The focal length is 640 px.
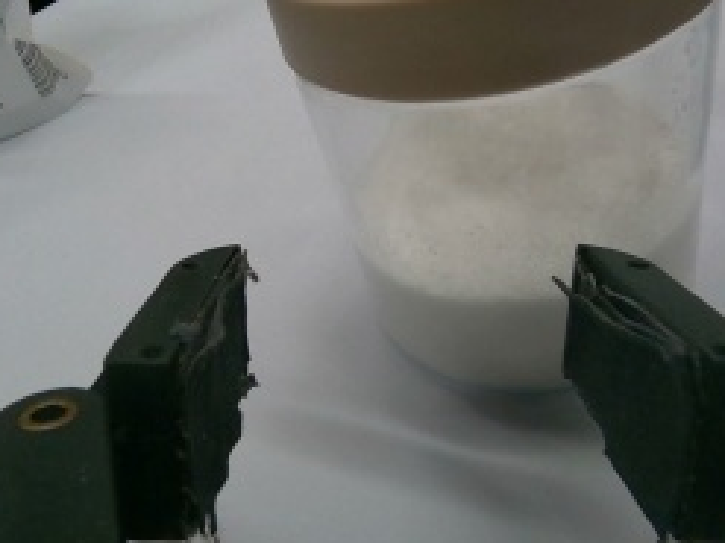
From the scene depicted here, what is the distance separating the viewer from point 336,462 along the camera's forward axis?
144mm

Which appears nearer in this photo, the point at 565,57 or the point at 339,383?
the point at 565,57

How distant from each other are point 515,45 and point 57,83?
30.2cm

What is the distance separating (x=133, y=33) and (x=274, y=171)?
0.774 feet

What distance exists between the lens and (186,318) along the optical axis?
0.263ft

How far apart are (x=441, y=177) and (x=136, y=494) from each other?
2.70 inches

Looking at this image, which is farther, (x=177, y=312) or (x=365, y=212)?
(x=365, y=212)

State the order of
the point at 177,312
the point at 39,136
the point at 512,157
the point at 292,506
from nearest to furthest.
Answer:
1. the point at 177,312
2. the point at 512,157
3. the point at 292,506
4. the point at 39,136

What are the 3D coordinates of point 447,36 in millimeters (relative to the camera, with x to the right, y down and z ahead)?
(12, -32, 86)

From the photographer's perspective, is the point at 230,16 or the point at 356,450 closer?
the point at 356,450

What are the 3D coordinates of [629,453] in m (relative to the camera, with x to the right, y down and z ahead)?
(0.033, 0.023, 0.081)

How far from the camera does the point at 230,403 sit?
0.085m

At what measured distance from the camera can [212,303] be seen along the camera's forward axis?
0.276ft

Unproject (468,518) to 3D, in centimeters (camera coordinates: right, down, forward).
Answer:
(2.1, 4.9, 12.8)

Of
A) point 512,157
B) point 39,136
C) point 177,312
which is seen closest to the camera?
point 177,312

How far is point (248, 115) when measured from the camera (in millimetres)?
281

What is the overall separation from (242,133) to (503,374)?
0.175 meters

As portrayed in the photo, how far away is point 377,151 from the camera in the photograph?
0.111m

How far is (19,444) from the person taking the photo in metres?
0.063

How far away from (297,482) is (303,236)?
0.088 metres

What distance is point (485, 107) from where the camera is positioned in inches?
3.78

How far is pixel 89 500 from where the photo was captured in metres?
0.057

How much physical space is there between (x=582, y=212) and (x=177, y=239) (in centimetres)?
15.8
